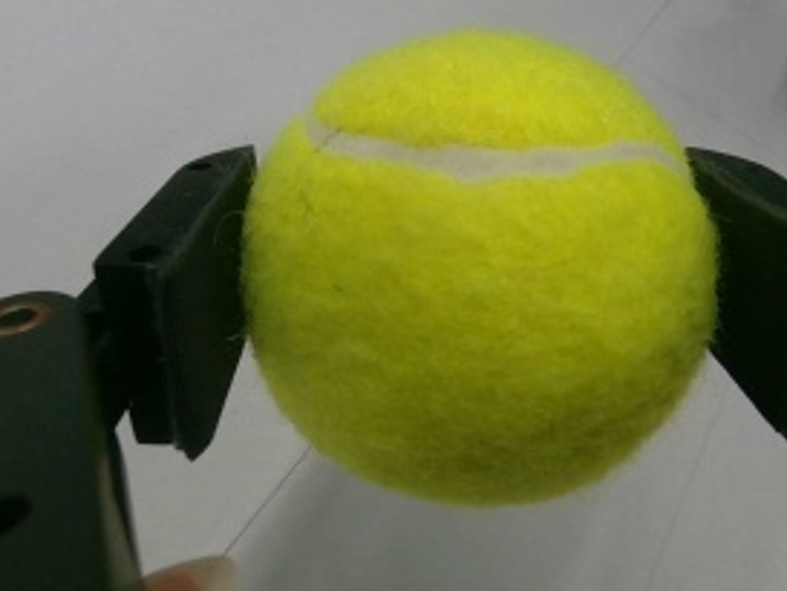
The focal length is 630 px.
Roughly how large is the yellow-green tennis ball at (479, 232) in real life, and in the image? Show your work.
True size ≈ 5.5 cm
Edge pixels: (479, 33), (479, 503)
Size in the image = 503 - 33 = 470 px
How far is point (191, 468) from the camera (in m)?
0.154
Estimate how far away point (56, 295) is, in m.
0.077
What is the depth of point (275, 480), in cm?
15.7
